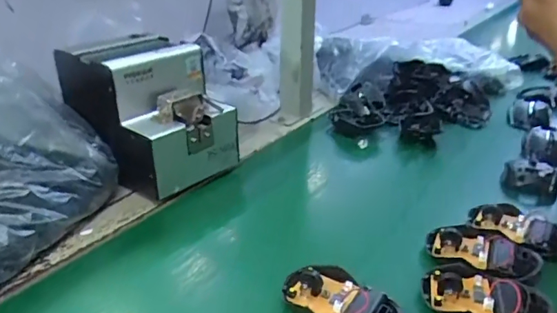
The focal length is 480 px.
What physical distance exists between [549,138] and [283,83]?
398 millimetres

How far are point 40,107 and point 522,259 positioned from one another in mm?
475

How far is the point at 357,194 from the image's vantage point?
0.702m

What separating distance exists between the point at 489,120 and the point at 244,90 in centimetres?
39.5

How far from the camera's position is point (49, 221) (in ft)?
1.437

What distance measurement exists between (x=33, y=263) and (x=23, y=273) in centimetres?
1.3

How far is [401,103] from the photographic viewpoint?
2.531ft

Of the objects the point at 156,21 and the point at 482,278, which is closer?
the point at 482,278

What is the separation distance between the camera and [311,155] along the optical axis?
0.700 meters

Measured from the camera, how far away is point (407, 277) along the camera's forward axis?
0.807m

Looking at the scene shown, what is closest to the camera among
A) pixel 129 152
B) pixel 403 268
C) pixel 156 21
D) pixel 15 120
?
pixel 15 120

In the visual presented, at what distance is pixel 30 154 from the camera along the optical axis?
455 mm

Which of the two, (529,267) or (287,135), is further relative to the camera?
(287,135)

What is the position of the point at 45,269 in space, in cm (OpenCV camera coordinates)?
(-21.0, 10.2, 42.8)

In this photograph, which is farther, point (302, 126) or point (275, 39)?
point (275, 39)

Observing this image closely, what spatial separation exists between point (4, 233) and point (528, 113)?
0.744 m

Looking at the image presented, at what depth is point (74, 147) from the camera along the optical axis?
0.492 meters

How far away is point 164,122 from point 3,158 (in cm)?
16.0

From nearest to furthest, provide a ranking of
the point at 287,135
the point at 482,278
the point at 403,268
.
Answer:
1. the point at 482,278
2. the point at 287,135
3. the point at 403,268

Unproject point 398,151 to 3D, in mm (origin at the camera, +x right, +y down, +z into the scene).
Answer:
(166, -7, 655)

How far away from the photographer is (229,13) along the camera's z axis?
3.169 ft

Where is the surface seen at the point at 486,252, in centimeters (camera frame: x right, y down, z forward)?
(18.9, 8.8, 43.3)

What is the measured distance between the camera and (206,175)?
22.43 inches
